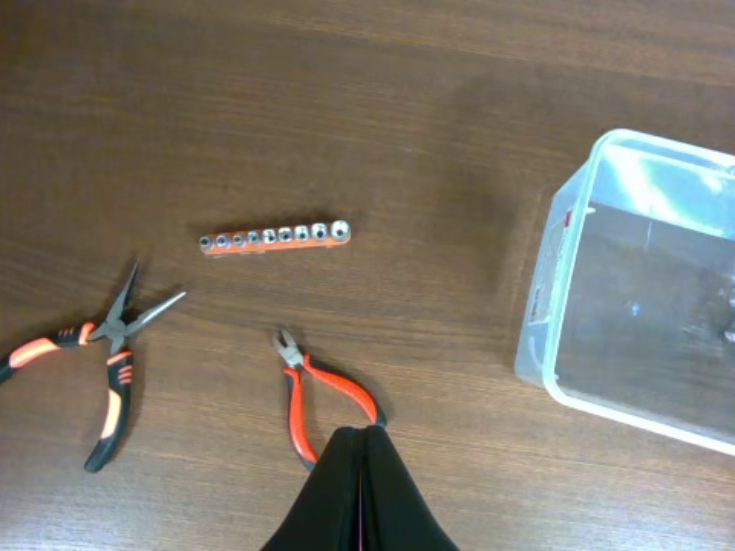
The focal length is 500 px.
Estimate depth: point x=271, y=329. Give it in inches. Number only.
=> 15.8
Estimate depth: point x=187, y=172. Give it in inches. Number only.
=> 16.5
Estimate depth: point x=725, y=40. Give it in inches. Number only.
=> 17.7
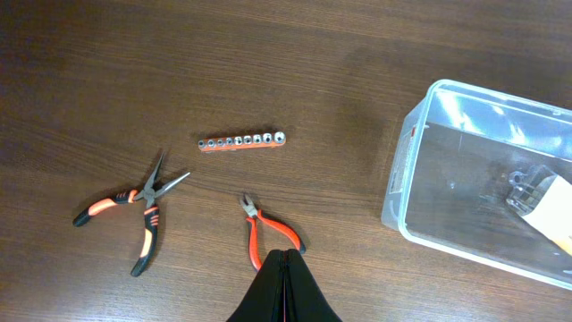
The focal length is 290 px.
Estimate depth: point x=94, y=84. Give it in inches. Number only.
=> 17.0
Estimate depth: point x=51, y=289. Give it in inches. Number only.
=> 15.1
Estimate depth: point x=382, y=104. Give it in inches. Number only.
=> 16.7
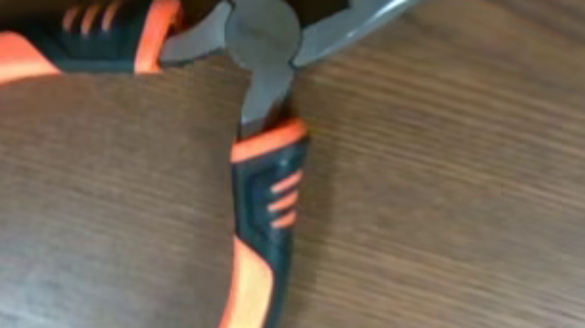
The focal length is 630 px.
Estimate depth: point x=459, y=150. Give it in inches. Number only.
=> 5.8
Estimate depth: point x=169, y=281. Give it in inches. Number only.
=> 6.5
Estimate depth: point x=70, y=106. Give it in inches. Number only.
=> 6.2
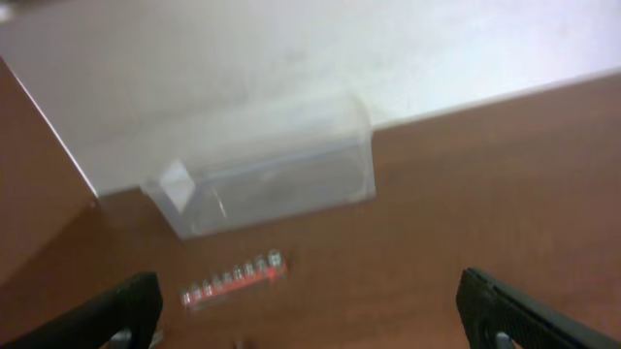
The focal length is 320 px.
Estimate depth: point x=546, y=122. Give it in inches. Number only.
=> 18.9
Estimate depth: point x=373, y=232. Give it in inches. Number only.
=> 14.8
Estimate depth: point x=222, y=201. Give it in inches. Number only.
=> 17.0
